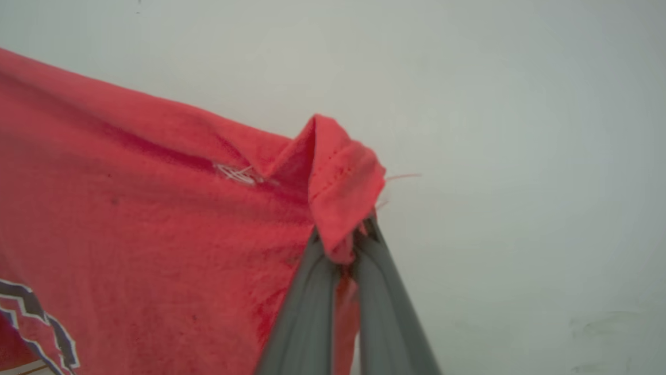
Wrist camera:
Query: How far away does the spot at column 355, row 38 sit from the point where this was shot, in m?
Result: 0.310 m
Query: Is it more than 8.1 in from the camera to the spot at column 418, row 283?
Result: yep
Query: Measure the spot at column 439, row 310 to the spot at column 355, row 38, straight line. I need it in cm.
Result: 38.9 cm
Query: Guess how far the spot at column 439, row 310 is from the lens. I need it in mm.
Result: 412 mm
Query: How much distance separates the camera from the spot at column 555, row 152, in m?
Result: 0.302 m
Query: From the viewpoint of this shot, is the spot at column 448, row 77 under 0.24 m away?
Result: nope
